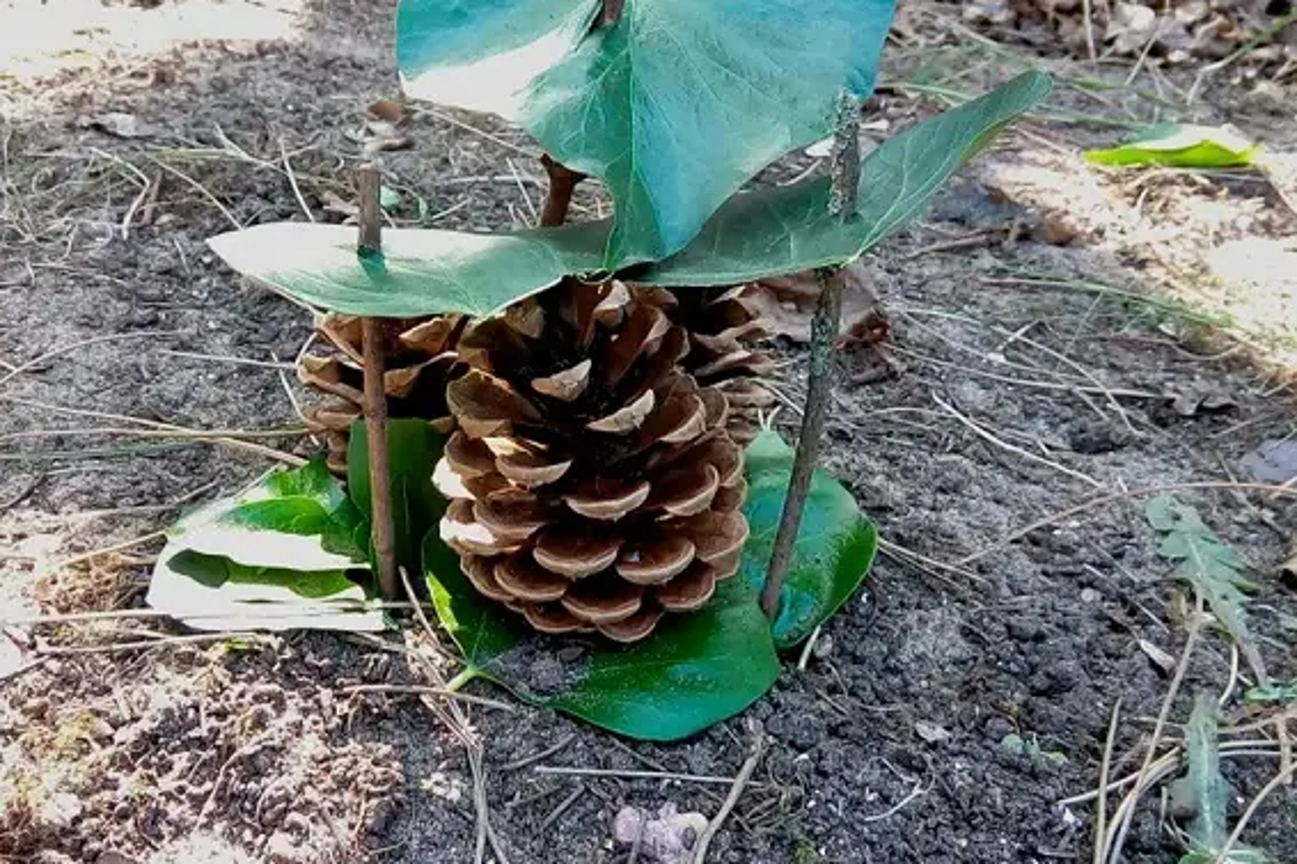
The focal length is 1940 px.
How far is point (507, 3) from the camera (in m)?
0.470
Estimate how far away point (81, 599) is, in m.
0.504
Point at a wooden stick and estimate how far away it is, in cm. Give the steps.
Position in the image: (816, 358)
Edge pixels: (775, 619), (858, 101)
Size in pixels = sqrt((858 - 775)^2 + (619 - 101)^2) = 525 px
Real size: about 12.2 cm
Distance = focal length * real size / size in pixels = 1940 * 12.2 / 525 = 45.1 cm
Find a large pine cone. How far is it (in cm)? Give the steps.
Position in the image: (592, 466)
Edge pixels: (546, 292), (633, 640)
Size in pixels = sqrt((633 - 546)^2 + (640 - 292)^2) = 359 px
Real size: about 8.8 cm
Distance = focal length * real size / size in pixels = 1940 * 8.8 / 359 = 47.6 cm
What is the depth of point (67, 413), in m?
0.575
